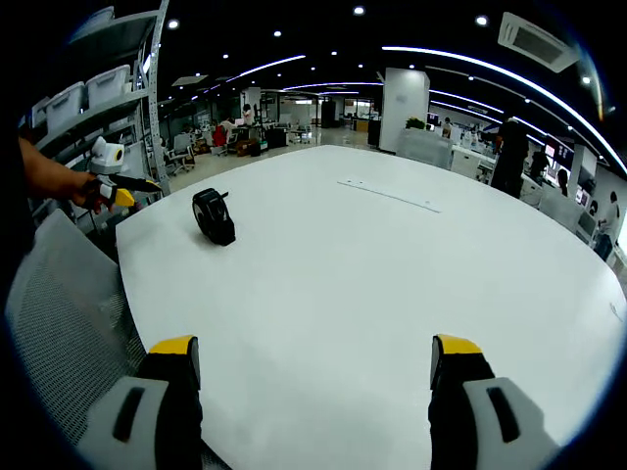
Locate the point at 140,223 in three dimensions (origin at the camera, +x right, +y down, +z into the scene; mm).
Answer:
(-482, -51, 412)

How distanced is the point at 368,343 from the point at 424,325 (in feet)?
0.240

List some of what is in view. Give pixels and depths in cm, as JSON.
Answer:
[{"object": "tape measure", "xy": [213, 214], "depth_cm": 31.1}]

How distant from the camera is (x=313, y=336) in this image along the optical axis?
201 mm

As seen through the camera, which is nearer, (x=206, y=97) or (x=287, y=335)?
(x=287, y=335)

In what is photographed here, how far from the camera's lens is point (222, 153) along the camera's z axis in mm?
4455

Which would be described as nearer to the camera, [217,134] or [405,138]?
[405,138]

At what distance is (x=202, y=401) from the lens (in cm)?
12.9

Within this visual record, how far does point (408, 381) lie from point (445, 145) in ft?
5.613

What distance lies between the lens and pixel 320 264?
0.295m

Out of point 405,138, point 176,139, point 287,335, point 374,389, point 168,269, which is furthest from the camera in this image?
point 176,139

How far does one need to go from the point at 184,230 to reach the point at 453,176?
40.27 inches

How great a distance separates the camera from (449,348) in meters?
0.082

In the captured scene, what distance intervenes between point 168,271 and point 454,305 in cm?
42.8

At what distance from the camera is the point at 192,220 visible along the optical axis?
40.9cm

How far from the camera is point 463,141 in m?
3.989

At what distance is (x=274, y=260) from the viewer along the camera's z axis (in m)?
0.301

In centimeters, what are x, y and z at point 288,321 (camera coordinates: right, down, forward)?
(-3.1, 8.8, 21.7)
